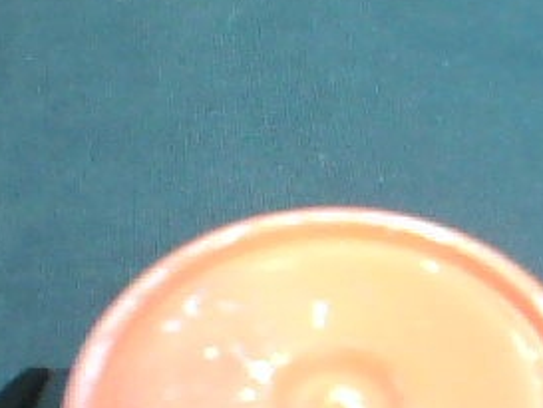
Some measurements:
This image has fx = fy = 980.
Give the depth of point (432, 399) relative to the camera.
8.8 cm
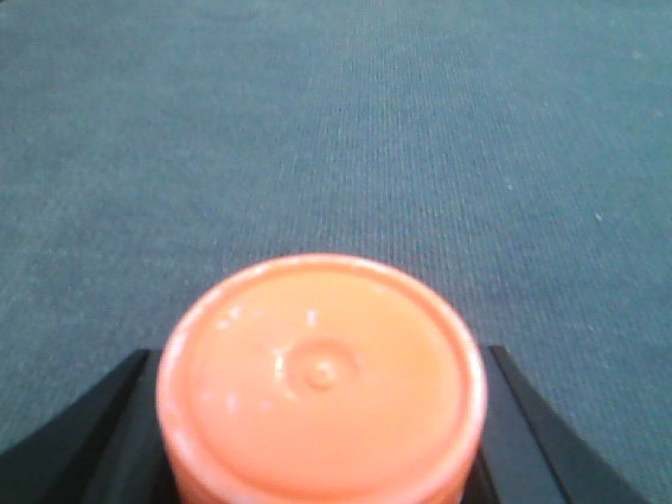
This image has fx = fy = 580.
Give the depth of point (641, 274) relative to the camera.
21.9 cm
